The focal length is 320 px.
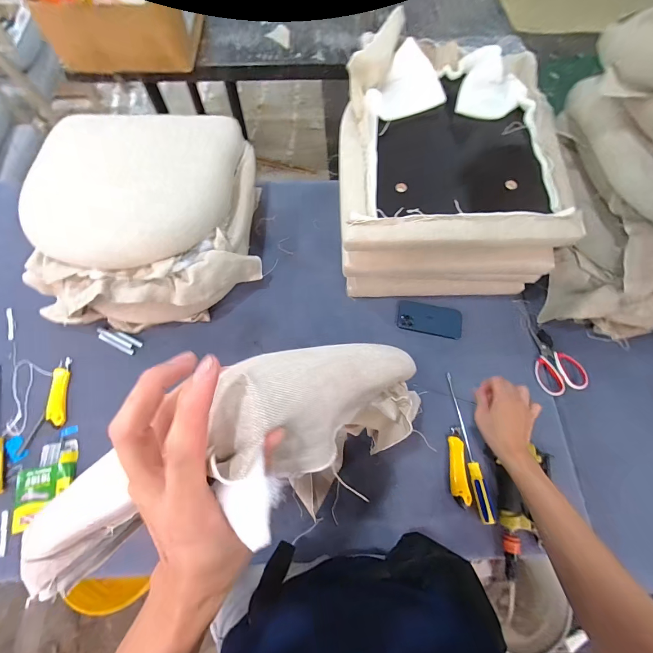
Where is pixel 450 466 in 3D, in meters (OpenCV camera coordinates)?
(0.271, 0.306, 0.694)

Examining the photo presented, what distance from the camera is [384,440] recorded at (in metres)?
0.52

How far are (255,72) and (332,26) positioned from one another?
0.44 metres

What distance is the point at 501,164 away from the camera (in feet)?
2.16

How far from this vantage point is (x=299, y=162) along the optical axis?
2.26m

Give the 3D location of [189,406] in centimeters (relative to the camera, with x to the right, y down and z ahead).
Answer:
(-6.8, 4.0, 15.8)

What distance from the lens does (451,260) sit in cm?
70.0

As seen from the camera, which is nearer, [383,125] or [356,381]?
[356,381]

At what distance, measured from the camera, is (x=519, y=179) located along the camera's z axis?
647 mm

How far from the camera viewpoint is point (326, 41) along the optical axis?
1.34 meters

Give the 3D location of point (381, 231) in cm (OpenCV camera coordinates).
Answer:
(10.8, -18.7, 62.3)

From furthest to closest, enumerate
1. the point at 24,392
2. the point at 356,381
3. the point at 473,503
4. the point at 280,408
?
the point at 24,392 → the point at 473,503 → the point at 356,381 → the point at 280,408

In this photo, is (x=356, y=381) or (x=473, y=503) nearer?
(x=356, y=381)

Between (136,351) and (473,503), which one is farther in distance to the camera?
(136,351)

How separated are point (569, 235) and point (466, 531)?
24.50 inches

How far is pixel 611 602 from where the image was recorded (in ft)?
1.14

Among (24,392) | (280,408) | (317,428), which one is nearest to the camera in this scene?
(280,408)

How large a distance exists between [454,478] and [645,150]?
728 mm

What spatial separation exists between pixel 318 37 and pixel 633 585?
1837mm

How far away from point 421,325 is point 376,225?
1.026ft

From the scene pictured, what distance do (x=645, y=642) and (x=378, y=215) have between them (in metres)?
0.65

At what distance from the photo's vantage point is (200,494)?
0.556 ft

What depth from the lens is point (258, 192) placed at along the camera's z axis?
3.134 ft
